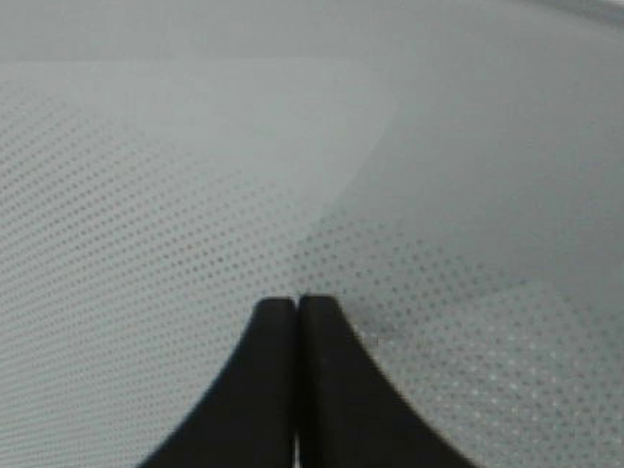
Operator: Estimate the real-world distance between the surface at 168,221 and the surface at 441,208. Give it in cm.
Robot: About 5.3 centimetres
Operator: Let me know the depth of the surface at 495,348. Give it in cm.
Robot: About 12.2 centimetres
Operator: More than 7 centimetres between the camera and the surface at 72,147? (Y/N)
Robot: Y
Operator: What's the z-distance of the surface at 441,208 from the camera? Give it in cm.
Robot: About 11.3 centimetres
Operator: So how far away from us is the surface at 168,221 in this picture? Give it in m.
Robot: About 0.137 metres
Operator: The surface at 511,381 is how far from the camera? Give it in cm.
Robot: About 12.4 centimetres
